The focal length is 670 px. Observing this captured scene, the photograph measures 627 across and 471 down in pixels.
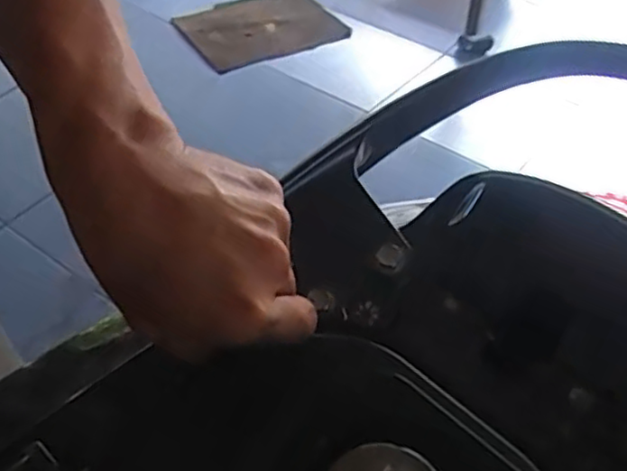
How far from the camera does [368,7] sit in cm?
230.8

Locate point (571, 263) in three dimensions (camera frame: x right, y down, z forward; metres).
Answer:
(0.130, 0.014, 0.341)

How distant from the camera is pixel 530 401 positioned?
311 millimetres

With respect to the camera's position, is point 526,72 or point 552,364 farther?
point 526,72

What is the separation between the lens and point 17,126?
2.166 metres

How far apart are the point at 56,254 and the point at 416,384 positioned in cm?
129.2

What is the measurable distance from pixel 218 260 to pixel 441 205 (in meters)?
0.151

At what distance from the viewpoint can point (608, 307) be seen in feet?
1.075

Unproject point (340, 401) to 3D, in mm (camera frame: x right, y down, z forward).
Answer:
(12, 74, 296)

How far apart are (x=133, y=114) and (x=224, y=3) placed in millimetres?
2232

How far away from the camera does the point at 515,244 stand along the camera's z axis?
35.0 cm

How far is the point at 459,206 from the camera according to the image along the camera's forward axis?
359mm

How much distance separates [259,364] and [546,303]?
5.72 inches

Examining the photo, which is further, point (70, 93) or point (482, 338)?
point (482, 338)

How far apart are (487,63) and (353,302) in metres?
0.152

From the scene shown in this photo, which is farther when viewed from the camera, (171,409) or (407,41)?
(407,41)

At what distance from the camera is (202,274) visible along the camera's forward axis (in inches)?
9.95

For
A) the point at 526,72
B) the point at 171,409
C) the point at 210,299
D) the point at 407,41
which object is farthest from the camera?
the point at 407,41

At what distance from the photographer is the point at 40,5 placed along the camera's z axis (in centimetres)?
26.6

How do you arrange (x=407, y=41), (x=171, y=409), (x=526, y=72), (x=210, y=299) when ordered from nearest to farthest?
(x=210, y=299) → (x=171, y=409) → (x=526, y=72) → (x=407, y=41)

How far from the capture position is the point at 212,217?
259 mm

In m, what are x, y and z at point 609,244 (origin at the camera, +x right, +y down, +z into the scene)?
(0.148, 0.005, 0.338)

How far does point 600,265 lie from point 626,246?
0.62 inches
